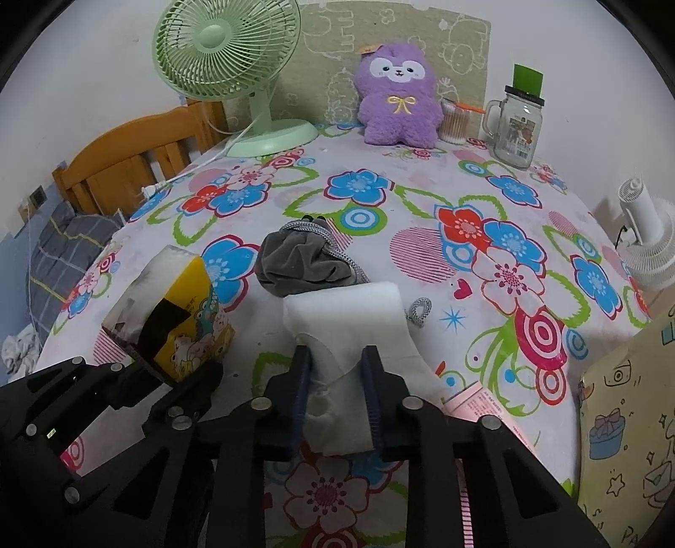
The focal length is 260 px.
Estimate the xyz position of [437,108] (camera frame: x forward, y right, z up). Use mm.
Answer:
(326, 167, 295)

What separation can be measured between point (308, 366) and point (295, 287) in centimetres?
6.3

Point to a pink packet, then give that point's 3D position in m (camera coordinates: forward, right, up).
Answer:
(484, 406), at (0.110, 0.079, -0.062)

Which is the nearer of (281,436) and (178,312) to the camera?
(281,436)

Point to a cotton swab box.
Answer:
[456,124]

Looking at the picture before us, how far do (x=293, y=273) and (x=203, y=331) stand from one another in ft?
0.206

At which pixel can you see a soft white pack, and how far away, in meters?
(346, 324), 0.130 meters

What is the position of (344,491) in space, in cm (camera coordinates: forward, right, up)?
(9.8, 0.4, -9.9)

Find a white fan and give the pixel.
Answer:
(650,249)

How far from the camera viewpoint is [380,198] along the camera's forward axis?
25.3cm

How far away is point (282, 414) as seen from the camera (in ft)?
0.249

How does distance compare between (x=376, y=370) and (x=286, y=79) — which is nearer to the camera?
(x=376, y=370)

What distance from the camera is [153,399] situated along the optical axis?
5.03 inches

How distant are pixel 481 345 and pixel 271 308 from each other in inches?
5.55

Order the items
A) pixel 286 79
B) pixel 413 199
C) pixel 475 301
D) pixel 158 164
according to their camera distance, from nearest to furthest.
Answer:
pixel 475 301
pixel 413 199
pixel 286 79
pixel 158 164

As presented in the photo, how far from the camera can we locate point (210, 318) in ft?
0.379

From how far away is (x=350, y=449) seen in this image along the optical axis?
10.6 cm

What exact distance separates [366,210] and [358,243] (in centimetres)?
5.0

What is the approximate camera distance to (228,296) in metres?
0.182

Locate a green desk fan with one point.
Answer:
[228, 50]

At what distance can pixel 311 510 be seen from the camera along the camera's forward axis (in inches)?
3.62

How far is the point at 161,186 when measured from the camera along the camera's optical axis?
12.92 inches

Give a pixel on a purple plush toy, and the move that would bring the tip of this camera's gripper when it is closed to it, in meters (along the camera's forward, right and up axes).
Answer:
(396, 97), offset (0.182, 0.092, 0.330)
